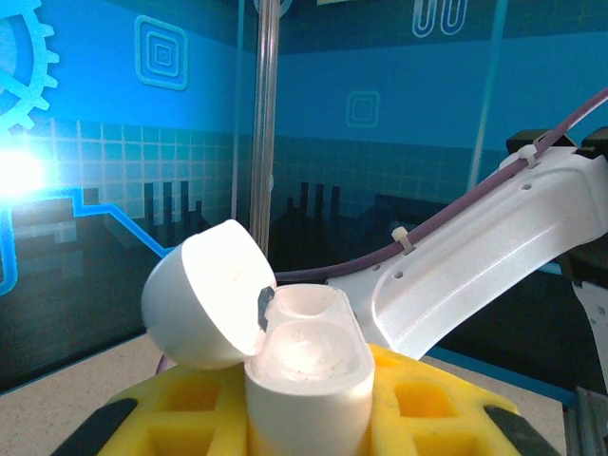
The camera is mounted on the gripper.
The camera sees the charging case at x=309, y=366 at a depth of 2.3in.
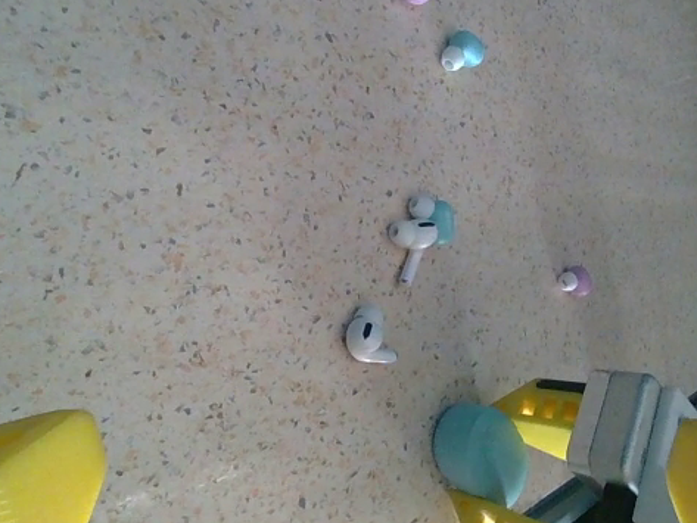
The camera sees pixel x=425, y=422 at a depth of 11.2in.
